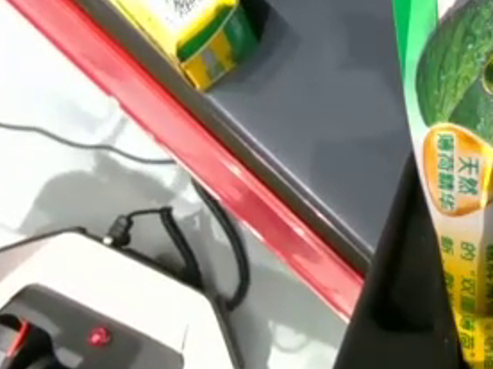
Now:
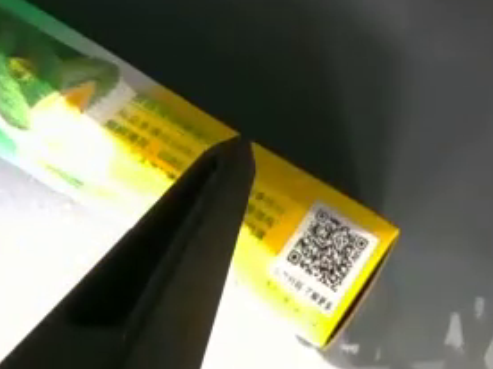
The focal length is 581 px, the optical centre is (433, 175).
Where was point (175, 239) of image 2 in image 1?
on the gripper
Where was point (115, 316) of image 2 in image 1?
on the gripper
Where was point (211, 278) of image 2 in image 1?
on the gripper
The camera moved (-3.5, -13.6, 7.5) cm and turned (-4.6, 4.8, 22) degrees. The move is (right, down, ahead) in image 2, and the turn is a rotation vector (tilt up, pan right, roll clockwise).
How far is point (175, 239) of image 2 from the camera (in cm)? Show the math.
In image 1: it moves with the camera, so can't triangulate
Estimated depth ≈ 8.9 cm
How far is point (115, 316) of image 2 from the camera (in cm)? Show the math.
In image 1: it moves with the camera, so can't triangulate
Estimated depth ≈ 7.7 cm
